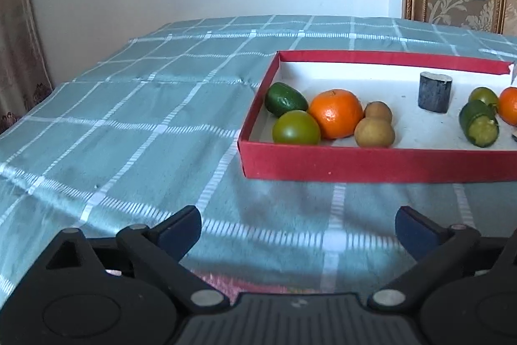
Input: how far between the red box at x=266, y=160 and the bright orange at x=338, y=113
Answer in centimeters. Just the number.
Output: 7.0
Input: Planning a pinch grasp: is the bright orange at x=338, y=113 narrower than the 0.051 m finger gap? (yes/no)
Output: yes
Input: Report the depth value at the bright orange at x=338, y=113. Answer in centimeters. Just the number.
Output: 24.0
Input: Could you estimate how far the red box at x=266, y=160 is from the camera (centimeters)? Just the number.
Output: 20.9
